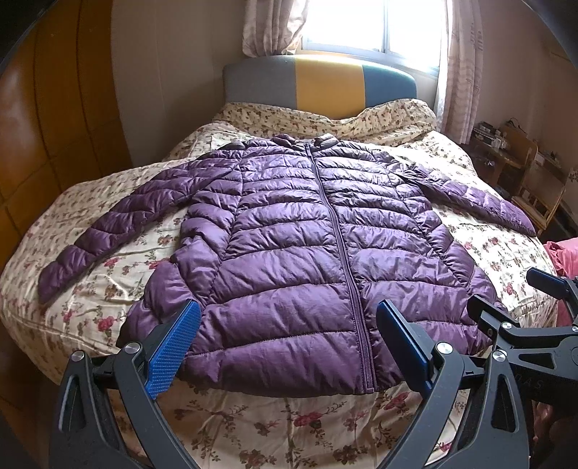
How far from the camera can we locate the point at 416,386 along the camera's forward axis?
0.06 m

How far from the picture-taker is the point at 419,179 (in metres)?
0.42

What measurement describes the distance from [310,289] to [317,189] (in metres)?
0.23

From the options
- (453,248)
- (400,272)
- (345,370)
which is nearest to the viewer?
(345,370)

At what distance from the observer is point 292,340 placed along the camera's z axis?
169 mm

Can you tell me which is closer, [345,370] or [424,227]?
[345,370]

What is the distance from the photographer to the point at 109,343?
181 millimetres

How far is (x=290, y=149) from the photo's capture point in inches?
20.28

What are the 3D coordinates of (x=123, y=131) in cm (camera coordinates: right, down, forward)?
(-126.3, -85.1, 120.6)

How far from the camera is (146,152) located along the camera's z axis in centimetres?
136.3

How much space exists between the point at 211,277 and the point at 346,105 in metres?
1.16

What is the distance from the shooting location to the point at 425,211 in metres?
0.35

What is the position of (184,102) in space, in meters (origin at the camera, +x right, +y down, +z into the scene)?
(-0.692, -0.935, 1.158)

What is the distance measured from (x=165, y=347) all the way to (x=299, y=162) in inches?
18.44

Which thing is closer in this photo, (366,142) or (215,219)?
(215,219)

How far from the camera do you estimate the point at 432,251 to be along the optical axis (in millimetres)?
271

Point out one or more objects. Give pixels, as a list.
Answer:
- bright window (372, 25)
- floral quilt (506, 252)

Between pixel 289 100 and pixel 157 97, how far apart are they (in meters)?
0.95
